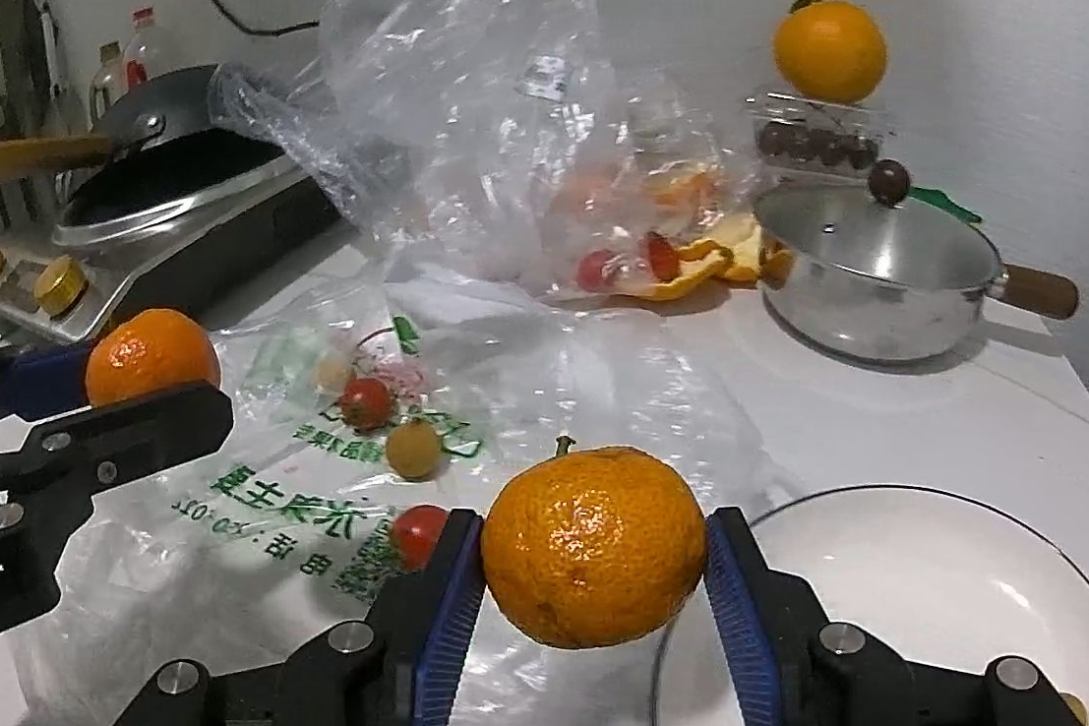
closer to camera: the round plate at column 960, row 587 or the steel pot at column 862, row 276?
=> the round plate
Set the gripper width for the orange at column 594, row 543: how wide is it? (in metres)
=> 0.042 metres
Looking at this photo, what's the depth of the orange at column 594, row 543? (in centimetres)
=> 10.0 centimetres
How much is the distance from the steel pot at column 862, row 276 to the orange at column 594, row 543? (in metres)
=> 0.260 metres
